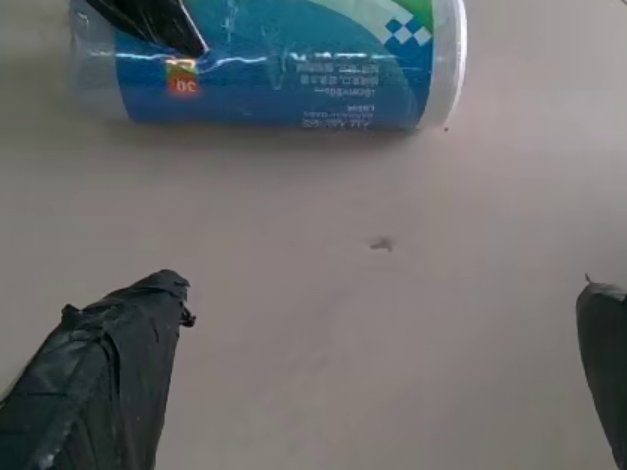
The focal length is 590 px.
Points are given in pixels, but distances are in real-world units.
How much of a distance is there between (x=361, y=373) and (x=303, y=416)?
0.074ft

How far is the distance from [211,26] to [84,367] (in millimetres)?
173

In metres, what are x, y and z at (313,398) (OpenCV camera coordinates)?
(0.000, 0.049, 0.174)

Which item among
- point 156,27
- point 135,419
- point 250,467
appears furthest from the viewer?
point 156,27

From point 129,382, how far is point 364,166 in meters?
0.167

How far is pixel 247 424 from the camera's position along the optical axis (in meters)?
0.168

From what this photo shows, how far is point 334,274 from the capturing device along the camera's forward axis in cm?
20.1

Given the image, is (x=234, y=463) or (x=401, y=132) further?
(x=401, y=132)

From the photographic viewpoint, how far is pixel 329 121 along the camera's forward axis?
0.233 m

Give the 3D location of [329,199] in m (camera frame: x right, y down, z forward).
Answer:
(0.006, -0.013, 0.219)

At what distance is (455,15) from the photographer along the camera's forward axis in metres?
0.223

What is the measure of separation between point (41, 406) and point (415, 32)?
0.644 feet

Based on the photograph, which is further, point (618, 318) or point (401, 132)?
point (401, 132)

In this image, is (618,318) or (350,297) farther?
(350,297)

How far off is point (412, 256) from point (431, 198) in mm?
28

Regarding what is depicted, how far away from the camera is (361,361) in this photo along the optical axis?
182 mm

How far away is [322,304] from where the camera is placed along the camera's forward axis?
0.637 feet

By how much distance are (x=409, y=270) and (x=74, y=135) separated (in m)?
0.135

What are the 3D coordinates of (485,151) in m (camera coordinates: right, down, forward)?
(0.070, -0.034, 0.239)

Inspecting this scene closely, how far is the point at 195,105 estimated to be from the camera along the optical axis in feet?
0.735

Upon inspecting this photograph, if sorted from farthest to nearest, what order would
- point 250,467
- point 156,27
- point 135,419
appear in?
point 156,27 > point 250,467 > point 135,419

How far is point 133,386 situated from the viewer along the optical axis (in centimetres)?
7.6

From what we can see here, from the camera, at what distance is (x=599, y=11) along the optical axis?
310mm
